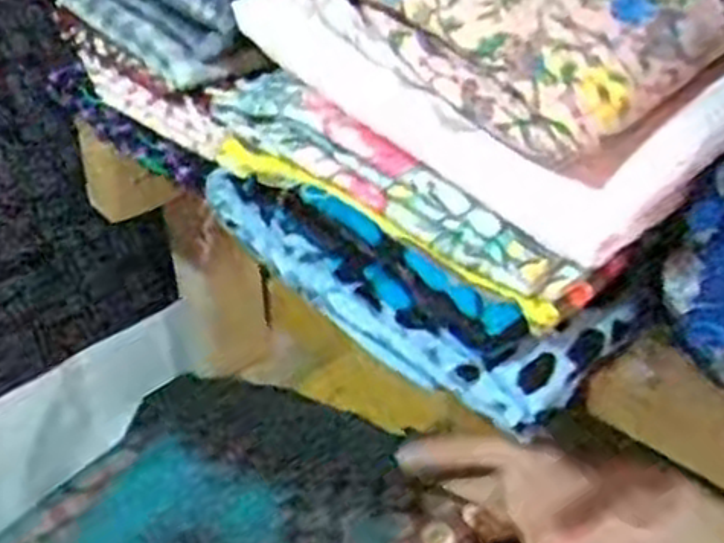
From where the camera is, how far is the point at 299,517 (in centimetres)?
54.9

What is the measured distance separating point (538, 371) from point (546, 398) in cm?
1.2

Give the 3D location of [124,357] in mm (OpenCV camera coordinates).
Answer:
(-204, 73, 905)

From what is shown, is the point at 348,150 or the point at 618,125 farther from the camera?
the point at 348,150

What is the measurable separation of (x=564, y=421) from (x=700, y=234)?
16.3 centimetres

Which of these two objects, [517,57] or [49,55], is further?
[49,55]

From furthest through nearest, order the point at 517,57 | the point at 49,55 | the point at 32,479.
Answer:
the point at 32,479
the point at 49,55
the point at 517,57

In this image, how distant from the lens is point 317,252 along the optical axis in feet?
1.589

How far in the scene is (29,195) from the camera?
772mm

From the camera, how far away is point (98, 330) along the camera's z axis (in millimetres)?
837

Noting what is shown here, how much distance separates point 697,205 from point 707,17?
0.251 feet

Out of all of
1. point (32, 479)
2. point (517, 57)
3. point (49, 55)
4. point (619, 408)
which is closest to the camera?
point (517, 57)

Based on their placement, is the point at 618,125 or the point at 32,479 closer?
the point at 618,125

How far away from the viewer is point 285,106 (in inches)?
18.52

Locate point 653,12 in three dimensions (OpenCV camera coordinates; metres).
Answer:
(0.113, -0.101, 0.420)

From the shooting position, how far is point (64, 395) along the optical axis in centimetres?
87.1

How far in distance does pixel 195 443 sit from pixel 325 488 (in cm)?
12.7

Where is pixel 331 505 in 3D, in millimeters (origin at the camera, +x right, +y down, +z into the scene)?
(-16, 119, 550)

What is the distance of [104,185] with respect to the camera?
0.684 metres

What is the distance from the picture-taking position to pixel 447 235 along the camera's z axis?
1.416ft

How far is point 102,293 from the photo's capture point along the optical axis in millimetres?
824

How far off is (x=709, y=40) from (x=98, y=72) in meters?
0.344
